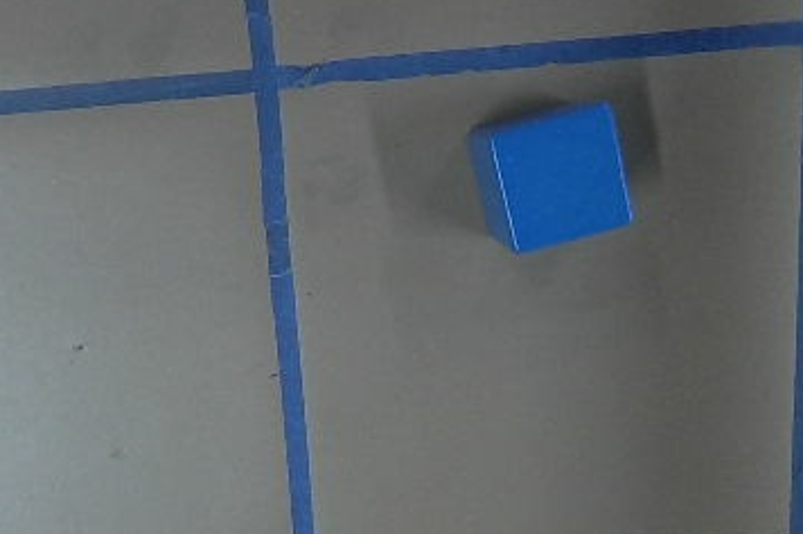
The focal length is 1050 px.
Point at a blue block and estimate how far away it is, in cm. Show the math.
Pixel: (546, 170)
Endpoints: (538, 115), (564, 240)
Apparent size = √((564 − 538)² + (240 − 115)²) = 128 px
Physical size ≈ 5.0 cm
Distance = focal length × physical size / apparent size = 1050 × 5.0 / 128 = 41.0 cm
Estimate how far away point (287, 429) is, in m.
0.483
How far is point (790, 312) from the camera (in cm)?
47.8
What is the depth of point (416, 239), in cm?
46.5
